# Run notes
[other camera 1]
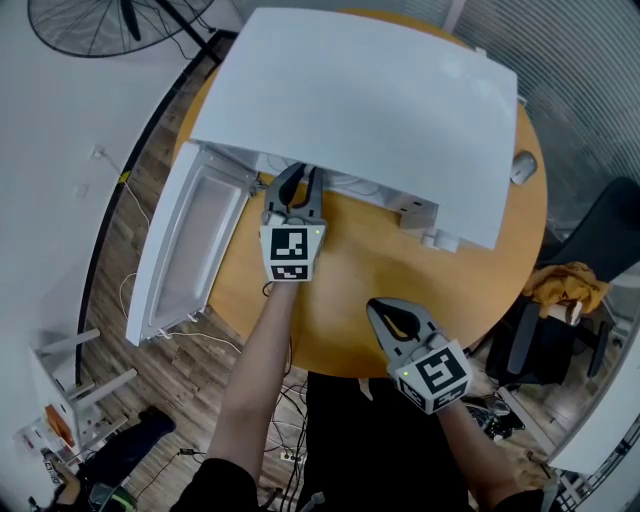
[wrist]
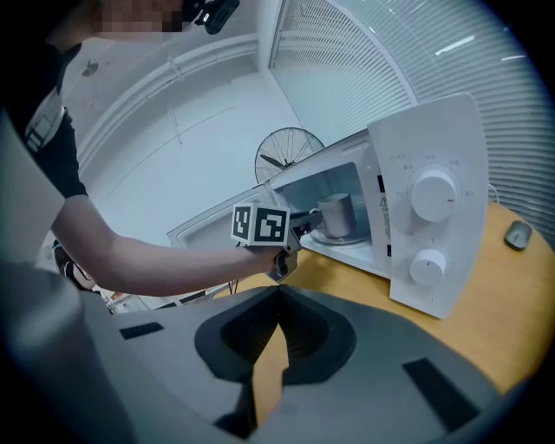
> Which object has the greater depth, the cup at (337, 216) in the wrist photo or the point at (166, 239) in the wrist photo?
point at (166, 239) in the wrist photo
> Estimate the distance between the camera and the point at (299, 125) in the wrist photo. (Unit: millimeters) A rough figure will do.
1252
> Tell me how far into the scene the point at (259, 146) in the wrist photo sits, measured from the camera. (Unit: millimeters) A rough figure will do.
1176
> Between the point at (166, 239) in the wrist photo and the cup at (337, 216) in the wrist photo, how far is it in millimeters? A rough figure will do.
2058
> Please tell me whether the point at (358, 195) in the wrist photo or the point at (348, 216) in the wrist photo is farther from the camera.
point at (358, 195) in the wrist photo
